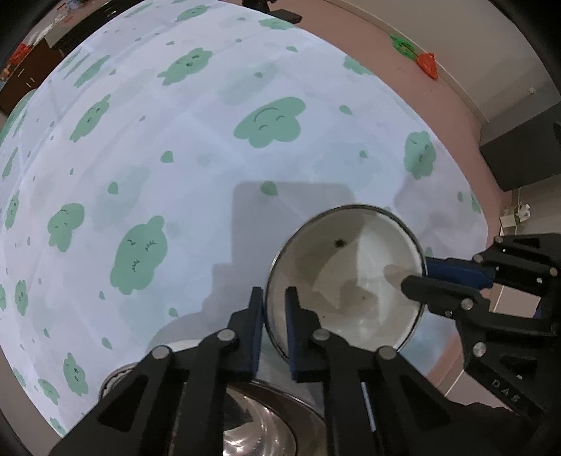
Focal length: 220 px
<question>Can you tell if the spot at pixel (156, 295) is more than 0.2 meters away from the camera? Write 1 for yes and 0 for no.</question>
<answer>0</answer>
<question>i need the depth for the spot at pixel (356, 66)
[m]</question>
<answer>0.178 meters.</answer>
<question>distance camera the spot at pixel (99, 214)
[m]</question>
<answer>0.144 meters.</answer>
